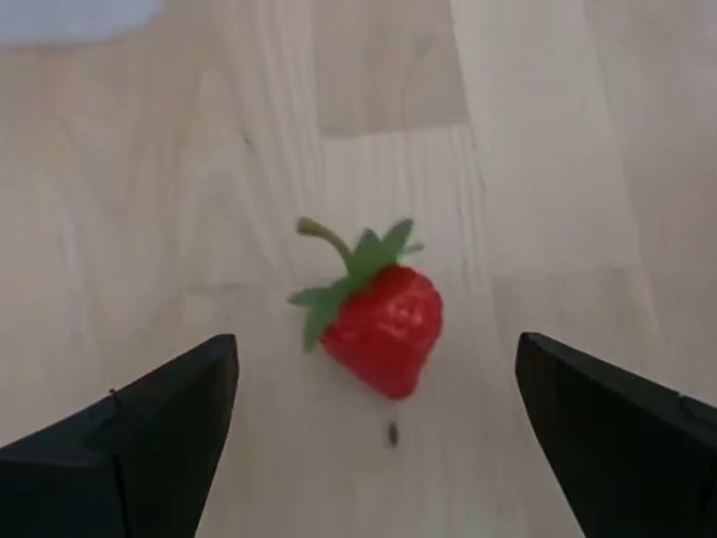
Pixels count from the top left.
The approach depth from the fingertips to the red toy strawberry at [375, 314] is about 11 mm.
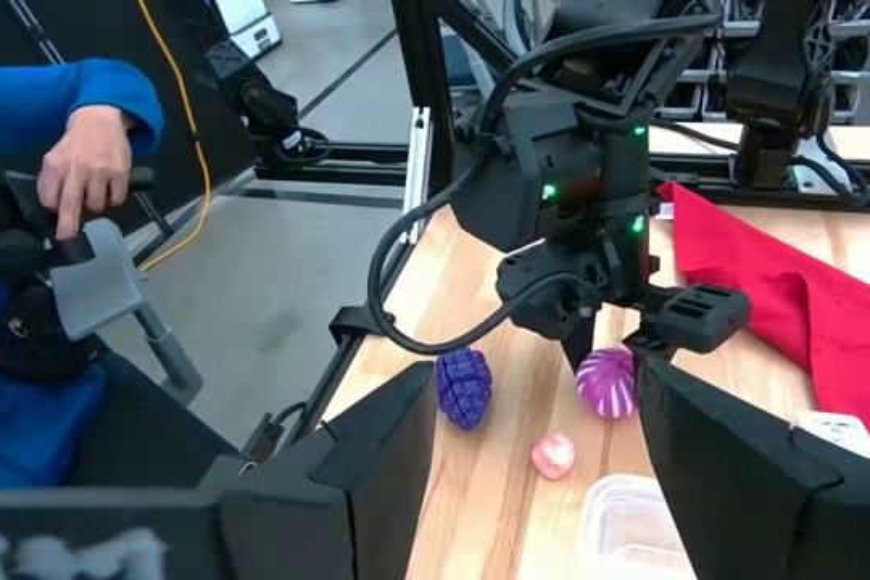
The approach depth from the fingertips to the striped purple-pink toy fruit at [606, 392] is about 235 mm.
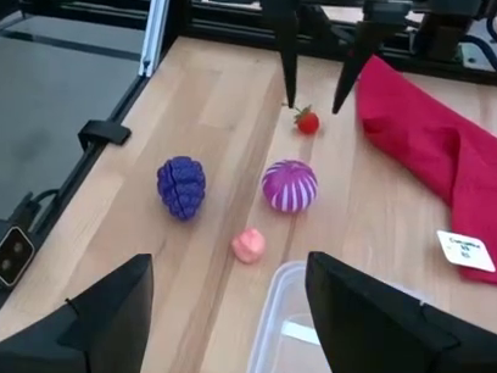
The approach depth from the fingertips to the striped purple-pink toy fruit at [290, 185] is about 258 mm.
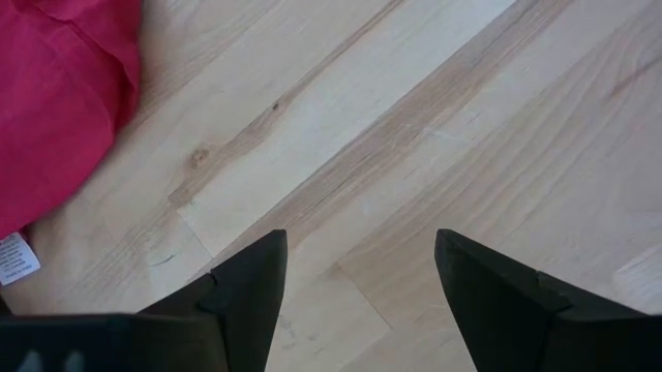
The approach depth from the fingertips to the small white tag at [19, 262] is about 87 mm.
